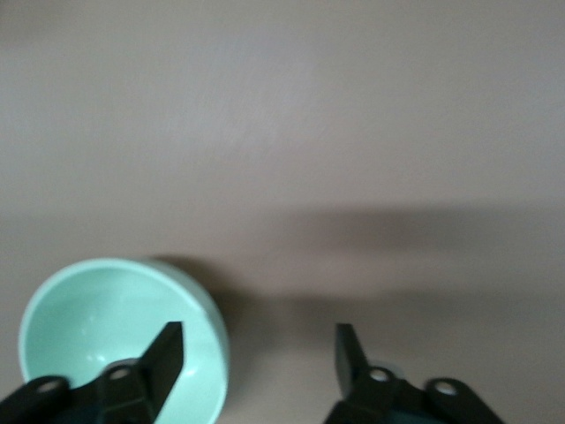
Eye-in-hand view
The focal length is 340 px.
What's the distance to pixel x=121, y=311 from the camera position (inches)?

about 10.0 in

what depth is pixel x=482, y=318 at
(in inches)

about 9.1 in

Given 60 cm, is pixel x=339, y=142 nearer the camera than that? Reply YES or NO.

YES

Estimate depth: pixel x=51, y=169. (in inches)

about 10.0 in

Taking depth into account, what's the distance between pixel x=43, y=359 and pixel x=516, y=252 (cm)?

about 32.4 cm

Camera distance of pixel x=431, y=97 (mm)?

about 216 mm

